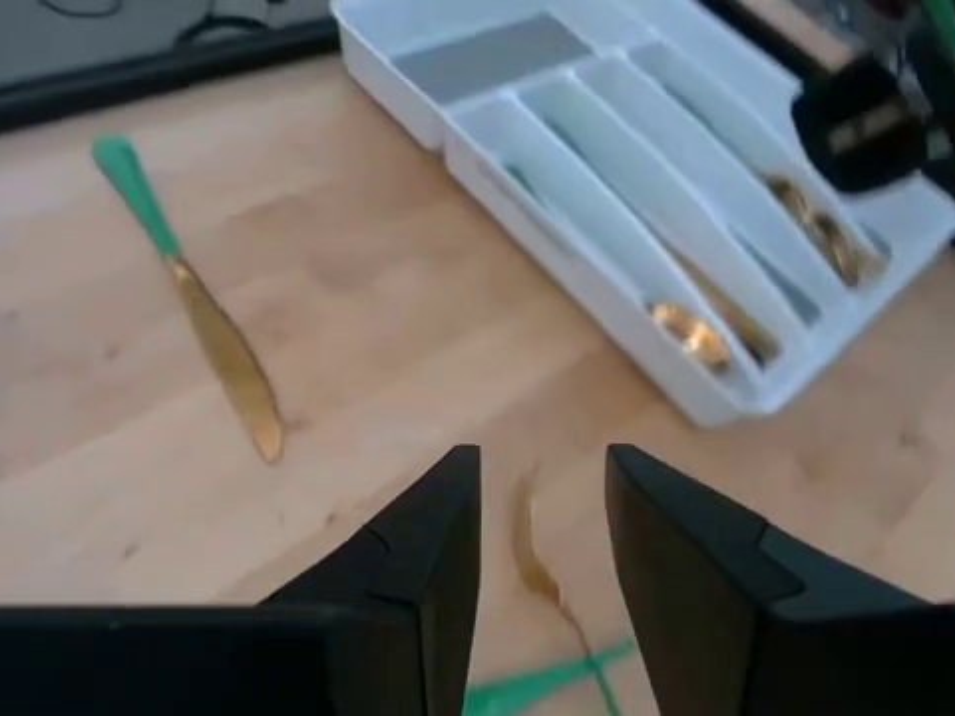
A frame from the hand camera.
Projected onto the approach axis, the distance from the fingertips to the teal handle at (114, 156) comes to 12 inches.
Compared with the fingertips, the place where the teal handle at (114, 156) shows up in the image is higher.
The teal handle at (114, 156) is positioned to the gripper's left.
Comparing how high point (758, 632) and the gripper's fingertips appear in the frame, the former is lower.
